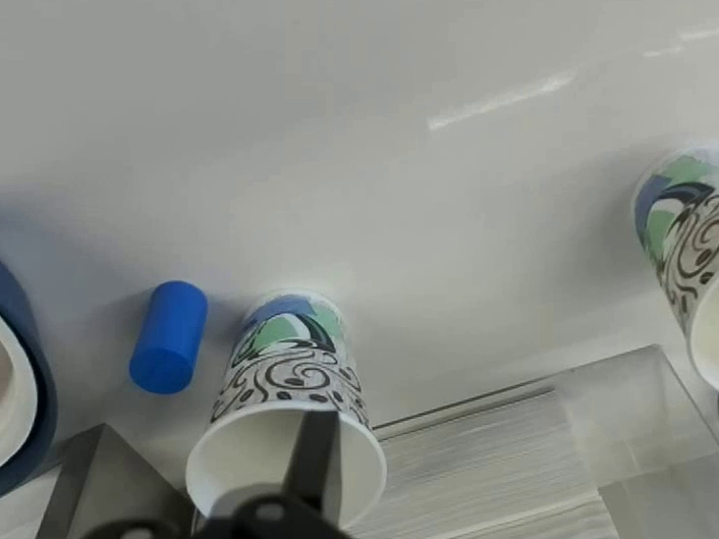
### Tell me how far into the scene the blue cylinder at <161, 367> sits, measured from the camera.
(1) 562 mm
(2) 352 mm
(2)

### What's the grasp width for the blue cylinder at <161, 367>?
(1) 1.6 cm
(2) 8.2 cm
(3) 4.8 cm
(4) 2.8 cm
(4)

